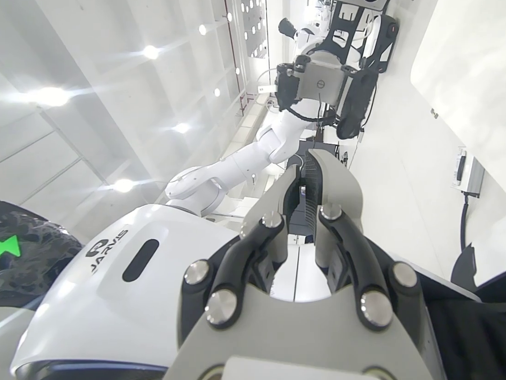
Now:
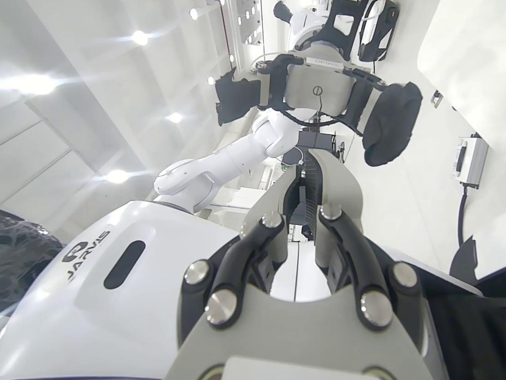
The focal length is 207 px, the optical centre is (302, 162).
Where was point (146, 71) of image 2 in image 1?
[156, 83]
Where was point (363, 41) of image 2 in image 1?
[365, 54]
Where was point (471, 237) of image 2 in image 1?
[470, 244]
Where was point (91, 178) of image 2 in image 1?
[97, 188]
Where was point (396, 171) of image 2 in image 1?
[398, 178]
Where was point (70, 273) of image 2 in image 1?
[93, 266]
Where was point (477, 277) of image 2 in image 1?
[476, 284]
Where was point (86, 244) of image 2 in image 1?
[106, 241]
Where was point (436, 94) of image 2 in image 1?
hidden
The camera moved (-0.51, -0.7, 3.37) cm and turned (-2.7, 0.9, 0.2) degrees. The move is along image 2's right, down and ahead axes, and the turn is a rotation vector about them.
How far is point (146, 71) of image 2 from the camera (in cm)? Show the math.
Same point in image 1: (156, 83)
Lens distortion: small
With the camera's turn undone = (156, 83) rotated by (2.7, -0.9, -0.2) degrees = (148, 71)
Disparity in x = 148 - 146 = 2 px, too small to triangulate
Depth: about 455.4 cm
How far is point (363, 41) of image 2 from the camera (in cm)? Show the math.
Same point in image 1: (365, 54)
Lens distortion: small
With the camera's turn undone = (365, 54) rotated by (2.7, -0.9, -0.2) degrees = (363, 42)
Disparity in y = 42 - 41 = 1 px, too small to triangulate
Depth: about 268.7 cm
